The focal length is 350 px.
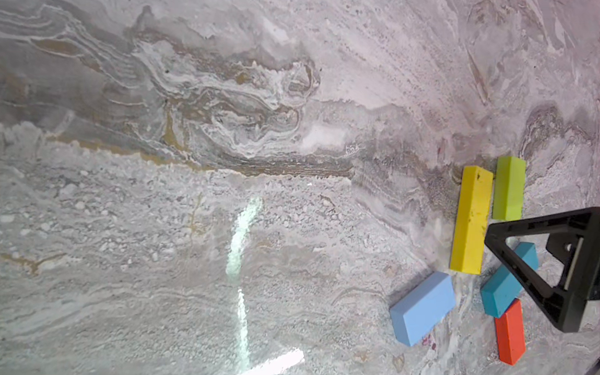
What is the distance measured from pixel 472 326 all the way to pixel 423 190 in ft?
0.482

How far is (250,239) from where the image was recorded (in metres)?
0.205

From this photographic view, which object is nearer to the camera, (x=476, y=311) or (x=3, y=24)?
(x=3, y=24)

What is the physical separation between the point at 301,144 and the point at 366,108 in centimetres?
6.1

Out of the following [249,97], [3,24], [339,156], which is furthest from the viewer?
[339,156]

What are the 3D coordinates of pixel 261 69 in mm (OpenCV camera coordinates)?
(-20, -63, 210)

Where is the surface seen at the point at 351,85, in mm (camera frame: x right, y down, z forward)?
(36, -64, 243)

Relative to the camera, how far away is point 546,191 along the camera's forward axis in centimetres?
40.0

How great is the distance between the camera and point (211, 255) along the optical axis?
194 millimetres

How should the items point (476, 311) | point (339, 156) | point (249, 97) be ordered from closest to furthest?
point (249, 97) < point (339, 156) < point (476, 311)

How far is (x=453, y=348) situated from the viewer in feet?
1.007

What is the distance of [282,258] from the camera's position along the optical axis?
0.216m

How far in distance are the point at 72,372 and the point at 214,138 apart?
0.120m

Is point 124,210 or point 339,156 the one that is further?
point 339,156

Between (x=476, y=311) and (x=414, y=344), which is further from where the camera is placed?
(x=476, y=311)

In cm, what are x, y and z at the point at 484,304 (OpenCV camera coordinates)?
(18.7, 11.1, 33.1)

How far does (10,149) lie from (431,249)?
0.891 feet

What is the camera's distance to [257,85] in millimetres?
209

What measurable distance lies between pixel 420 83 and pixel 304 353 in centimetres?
21.1

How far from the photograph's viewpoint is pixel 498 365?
1.144 feet

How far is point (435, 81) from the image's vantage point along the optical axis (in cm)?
29.0

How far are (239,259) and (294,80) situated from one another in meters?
0.105

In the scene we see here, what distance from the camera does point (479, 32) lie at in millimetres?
322
